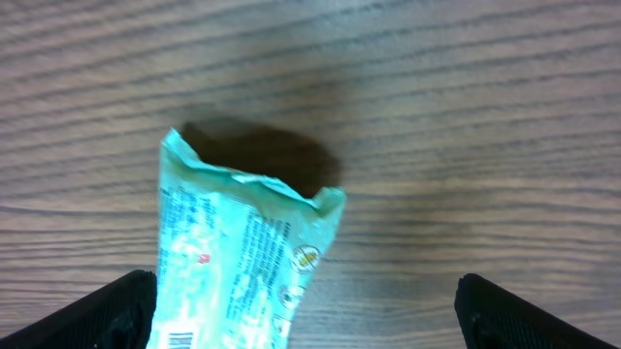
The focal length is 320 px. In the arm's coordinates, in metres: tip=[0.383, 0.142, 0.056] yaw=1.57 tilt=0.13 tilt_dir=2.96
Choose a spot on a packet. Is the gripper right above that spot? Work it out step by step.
Packet: pixel (246, 234)
Where the gripper would land: (306, 238)
Error right in the picture ≈ -0.024 m
Error up in the picture ≈ 0.000 m
Picture right, in the arm's axes = (cos(yaw), sin(yaw)) = (cos(1.57), sin(1.57)) = (0.001, 1.000)
Picture up, in the arm's axes = (-sin(yaw), cos(yaw)) = (-1.000, 0.001)
Move = error right × picture right + error up × picture up = -0.024 × (0.001, 1.000) + 0.000 × (-1.000, 0.001) = (0.000, -0.024) m
New position = tip + move = (0.383, 0.142) + (0.000, -0.024) = (0.383, 0.118) m
Distance to move = √(0.000² + (-0.024)²) = 0.024 m
Lined up (within 0.02 m)? 0.024 ≥ 0.02, so no
